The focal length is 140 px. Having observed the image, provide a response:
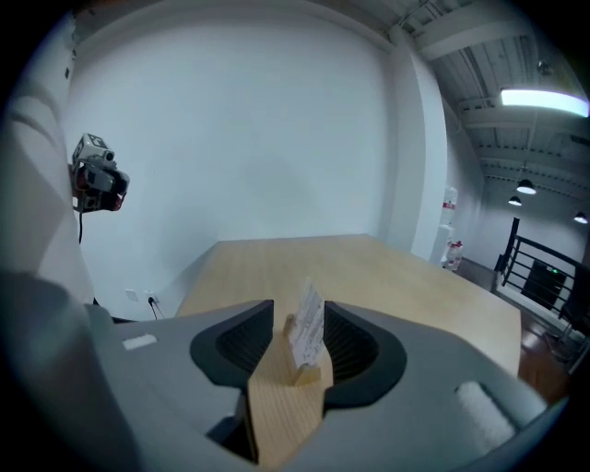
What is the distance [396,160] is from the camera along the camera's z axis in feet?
2.974

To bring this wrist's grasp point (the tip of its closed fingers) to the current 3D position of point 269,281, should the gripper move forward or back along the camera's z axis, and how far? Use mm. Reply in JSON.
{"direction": "forward", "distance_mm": 311}

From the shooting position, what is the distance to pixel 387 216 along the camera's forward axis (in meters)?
1.026

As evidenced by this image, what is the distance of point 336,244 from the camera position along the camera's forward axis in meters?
0.745

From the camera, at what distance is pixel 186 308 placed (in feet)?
0.891

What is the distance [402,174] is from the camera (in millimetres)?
894

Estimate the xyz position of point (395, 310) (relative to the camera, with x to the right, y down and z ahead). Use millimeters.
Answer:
(264, 202, 294)

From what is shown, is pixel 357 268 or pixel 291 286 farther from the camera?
pixel 357 268

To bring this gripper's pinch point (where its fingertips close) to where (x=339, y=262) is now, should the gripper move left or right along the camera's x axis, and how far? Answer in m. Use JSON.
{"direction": "right", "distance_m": 0.188}

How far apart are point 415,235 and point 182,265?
5.160ft

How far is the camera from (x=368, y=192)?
0.897 metres

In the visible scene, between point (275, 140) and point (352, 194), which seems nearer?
point (275, 140)

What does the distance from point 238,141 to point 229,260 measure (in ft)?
1.897

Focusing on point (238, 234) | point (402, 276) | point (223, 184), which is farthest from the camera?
point (238, 234)

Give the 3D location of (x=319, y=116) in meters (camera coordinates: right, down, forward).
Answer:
(0.136, -0.678, 0.662)

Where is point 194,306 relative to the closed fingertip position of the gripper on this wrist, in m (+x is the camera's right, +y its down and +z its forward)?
(-0.249, 0.132, 0.178)

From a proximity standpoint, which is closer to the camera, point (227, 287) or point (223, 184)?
point (227, 287)

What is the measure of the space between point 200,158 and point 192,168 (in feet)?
0.218

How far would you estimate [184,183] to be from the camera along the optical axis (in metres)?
0.581

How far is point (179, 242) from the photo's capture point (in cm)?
64.4

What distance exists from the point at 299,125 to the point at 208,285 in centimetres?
84.9

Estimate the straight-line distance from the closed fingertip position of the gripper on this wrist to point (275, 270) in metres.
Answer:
0.386

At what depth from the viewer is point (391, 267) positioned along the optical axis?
50.7 centimetres

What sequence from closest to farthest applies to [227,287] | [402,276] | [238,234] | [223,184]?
[227,287] < [402,276] < [223,184] < [238,234]

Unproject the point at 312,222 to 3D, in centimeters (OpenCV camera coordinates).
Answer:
(9.8, -6.6, 83.3)

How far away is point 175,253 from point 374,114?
1.594 metres

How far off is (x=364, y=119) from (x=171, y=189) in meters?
1.254
